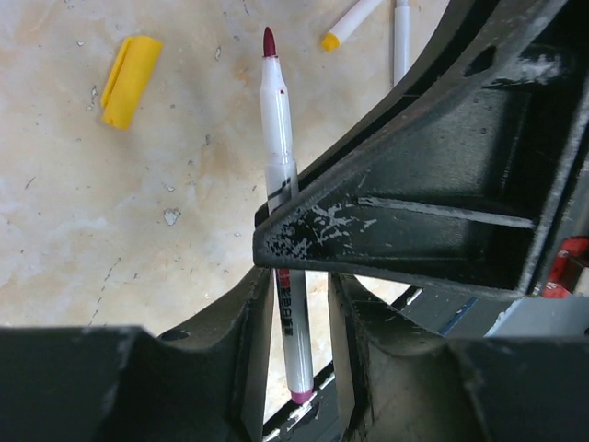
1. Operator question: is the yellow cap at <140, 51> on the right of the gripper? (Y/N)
N
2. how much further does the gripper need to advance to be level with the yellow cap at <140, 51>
73 mm
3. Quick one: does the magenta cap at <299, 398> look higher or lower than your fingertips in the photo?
lower
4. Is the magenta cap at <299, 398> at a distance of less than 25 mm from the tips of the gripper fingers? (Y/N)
N
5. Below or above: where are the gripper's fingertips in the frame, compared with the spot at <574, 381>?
above
